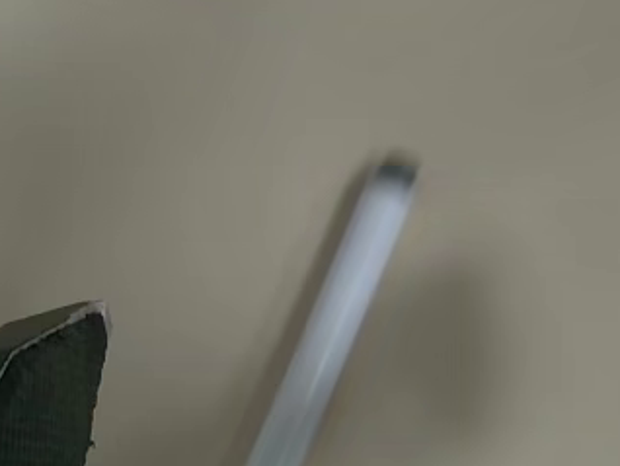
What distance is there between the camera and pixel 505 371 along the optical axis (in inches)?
5.03

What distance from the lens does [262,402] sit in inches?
5.36

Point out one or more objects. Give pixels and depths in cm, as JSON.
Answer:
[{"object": "white marker", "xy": [316, 379], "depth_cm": 13.4}]

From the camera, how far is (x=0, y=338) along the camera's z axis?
0.079 meters

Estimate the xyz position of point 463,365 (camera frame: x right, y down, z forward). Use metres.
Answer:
(0.026, 0.022, 0.131)

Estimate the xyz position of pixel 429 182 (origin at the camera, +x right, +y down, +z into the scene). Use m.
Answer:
(0.022, -0.009, 0.142)

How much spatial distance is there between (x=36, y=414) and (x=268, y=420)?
0.063 meters

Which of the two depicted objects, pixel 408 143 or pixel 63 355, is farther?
pixel 408 143

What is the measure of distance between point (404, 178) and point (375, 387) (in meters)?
0.037

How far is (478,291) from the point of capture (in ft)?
0.440

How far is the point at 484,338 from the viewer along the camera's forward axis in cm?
13.1

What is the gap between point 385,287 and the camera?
13.8 centimetres

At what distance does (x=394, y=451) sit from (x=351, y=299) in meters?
0.027

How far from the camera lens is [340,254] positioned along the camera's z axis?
138 mm

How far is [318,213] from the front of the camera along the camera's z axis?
0.474ft

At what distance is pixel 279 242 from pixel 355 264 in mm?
17

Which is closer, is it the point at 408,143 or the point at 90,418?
the point at 90,418
